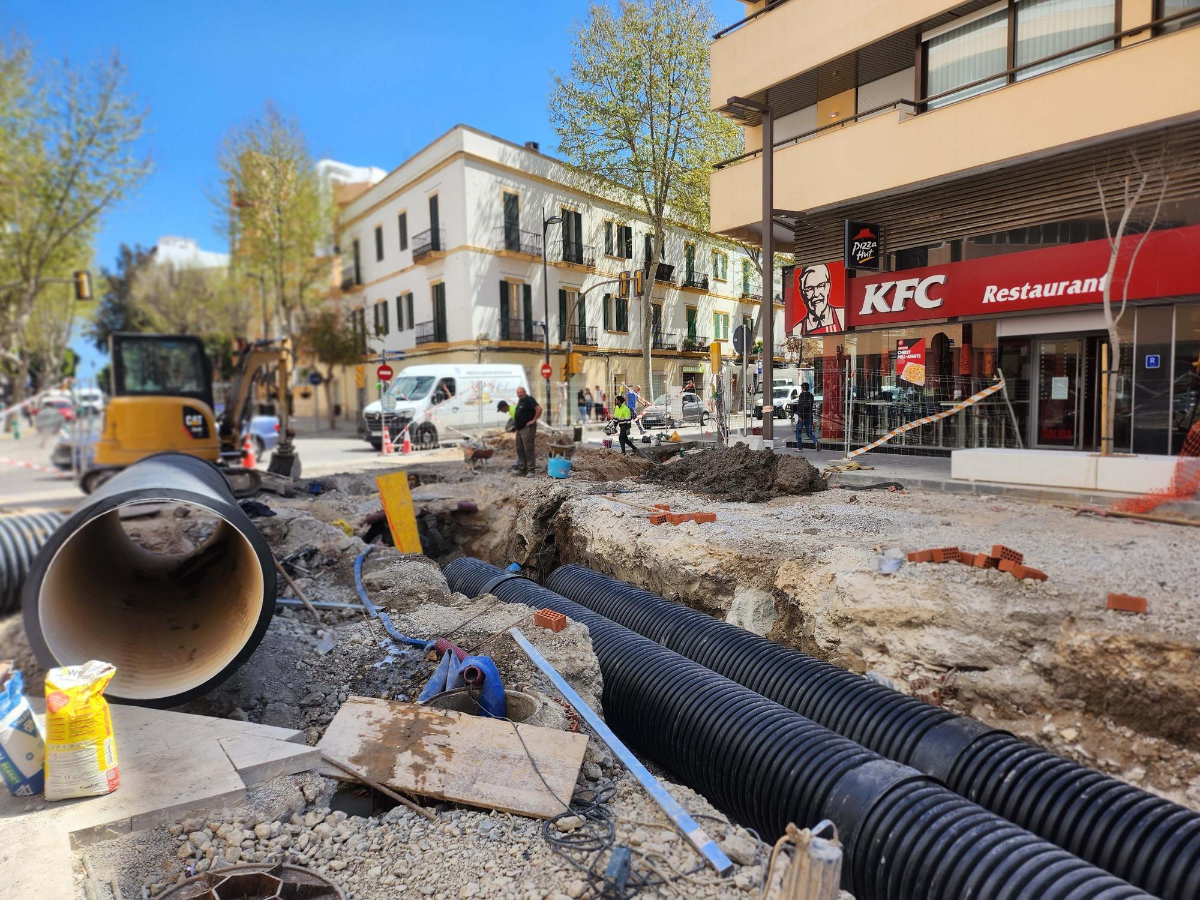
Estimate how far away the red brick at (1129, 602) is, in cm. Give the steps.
Endpoints: (1106, 600), (1147, 605)
True span ~ 26.6 cm
Span in the image = sqrt((1147 - 1106)**2 + (605 - 600)**2) = 41 px
Focal length ~ 690 px
Distance from the camera = focal length * true span / span in the image = 690 * 26.6 / 41 = 447.7 cm
